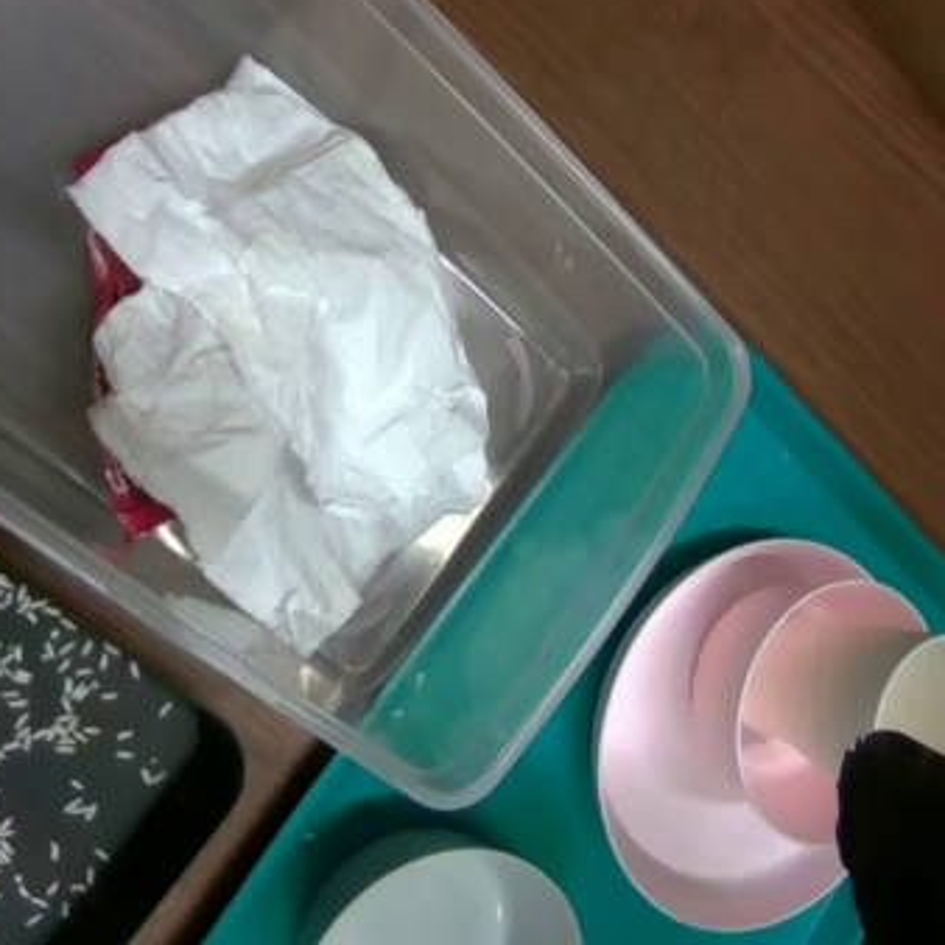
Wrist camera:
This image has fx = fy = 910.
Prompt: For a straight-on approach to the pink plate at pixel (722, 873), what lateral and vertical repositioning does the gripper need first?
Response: Right by 15.1 centimeters, then down by 30.9 centimeters.

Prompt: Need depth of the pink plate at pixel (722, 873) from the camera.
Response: 44.0 centimeters.

